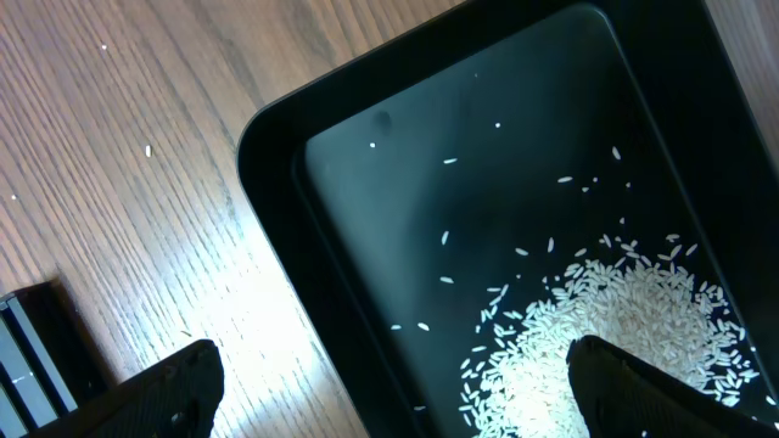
**Question:** Robot, how far are your fingertips from the black tray @ (599, 74)? Measure in inches.
**Answer:** 6.4 inches

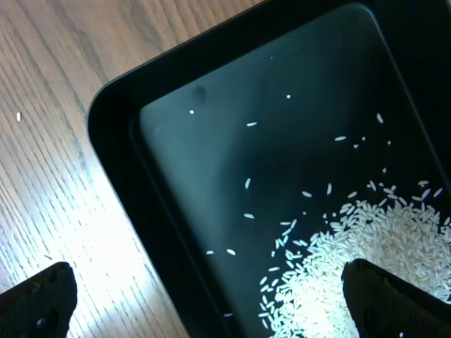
**Question:** Robot, how far are your fingertips from the black tray @ (365, 57)? Measure in inches.
**Answer:** 6.4 inches

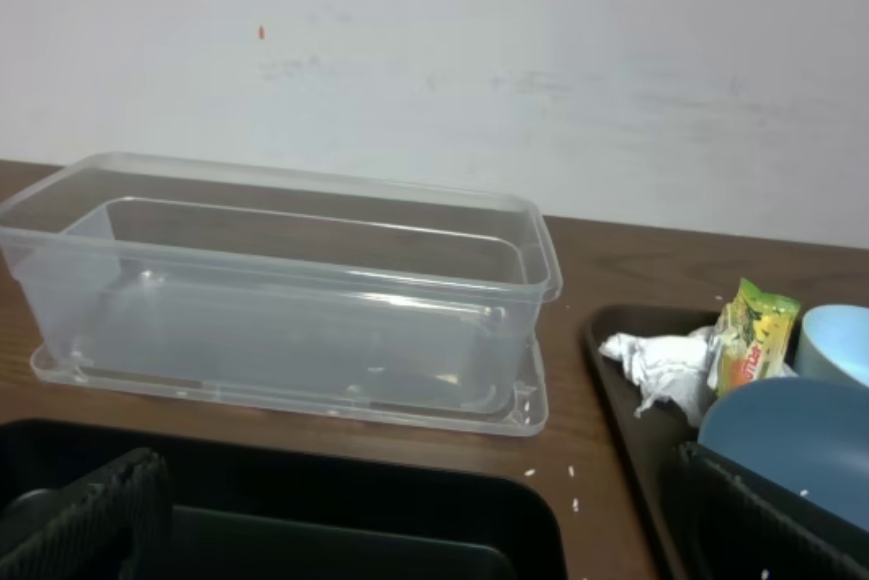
**Question:** Robot, how far are your fingertips from the black tray @ (283, 513)? Measure in inches.
**Answer:** 7.6 inches

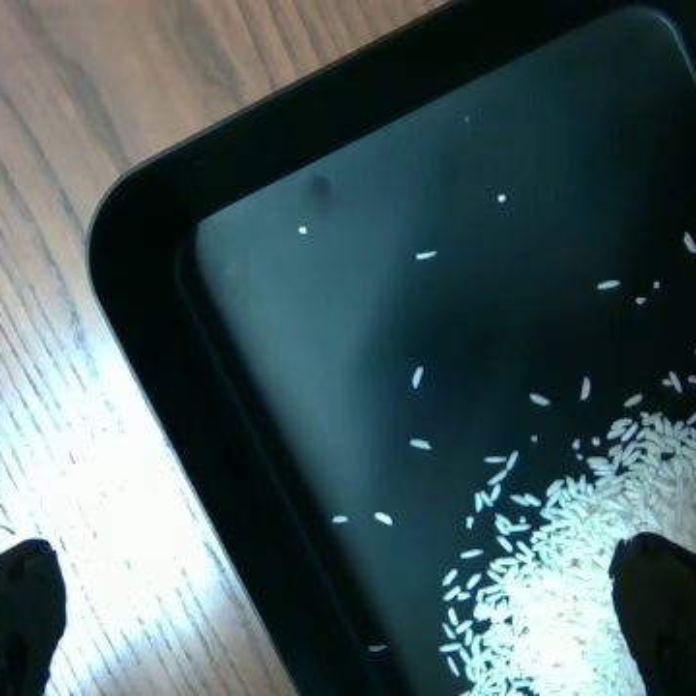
**Question:** Robot, how far are your fingertips from the black tray @ (279, 325)? Measure in inches.
**Answer:** 4.3 inches

